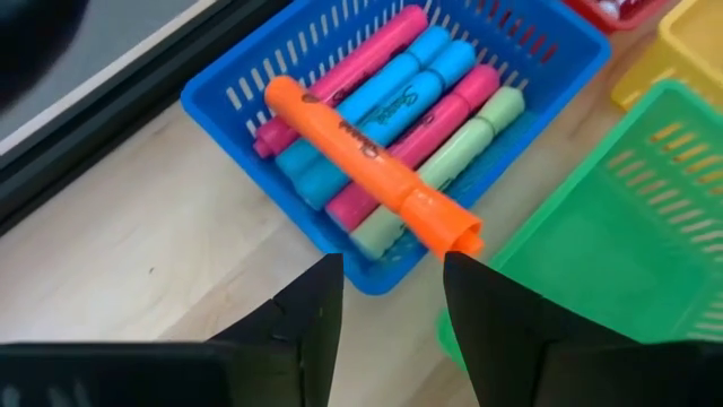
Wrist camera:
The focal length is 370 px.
nearer item, the blue tray at (244,84) vs pixel (539,306): Pixel (539,306)
closer: the orange marker at (367,158) or pixel (163,318): The orange marker at (367,158)
pixel (529,320) distance to camera: 6.6cm
pixel (224,244) z-depth: 18.6cm
depth reading for pixel (107,215): 18.7cm
